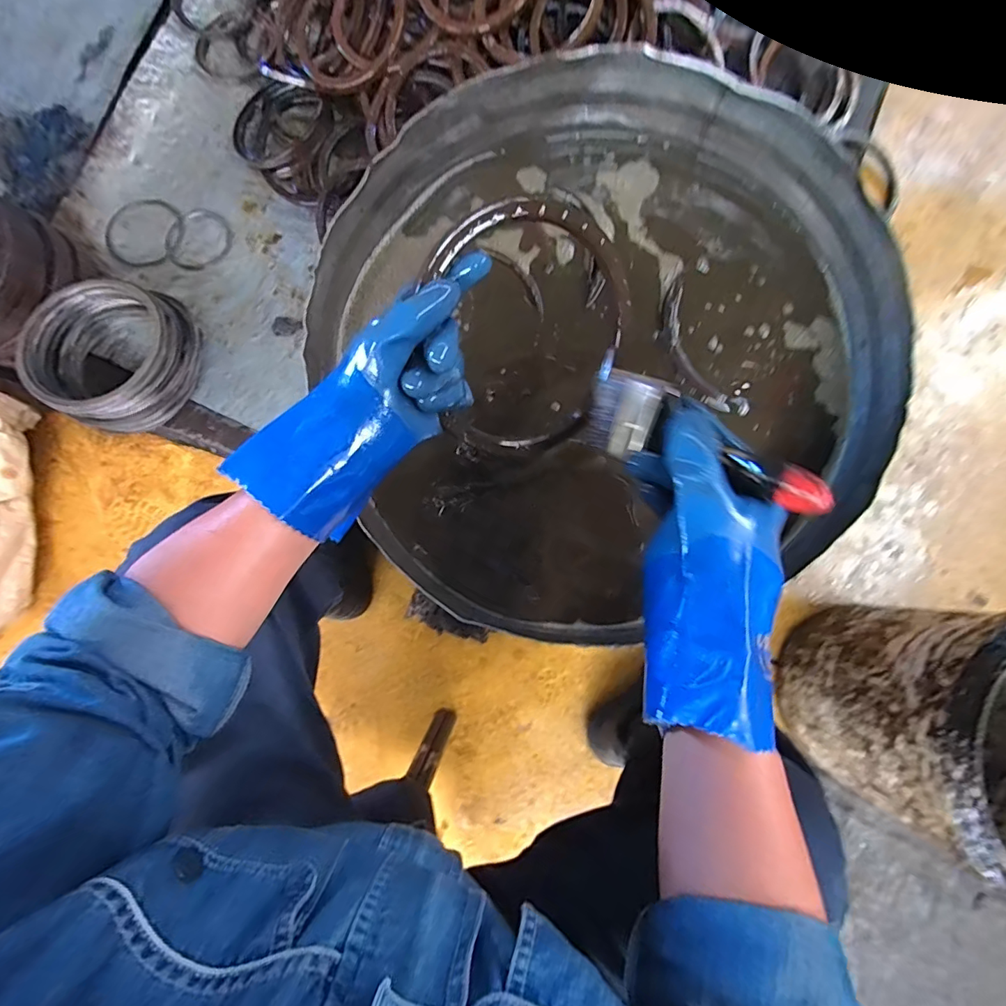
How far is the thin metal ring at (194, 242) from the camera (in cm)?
85.5
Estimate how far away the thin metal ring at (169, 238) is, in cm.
84.6
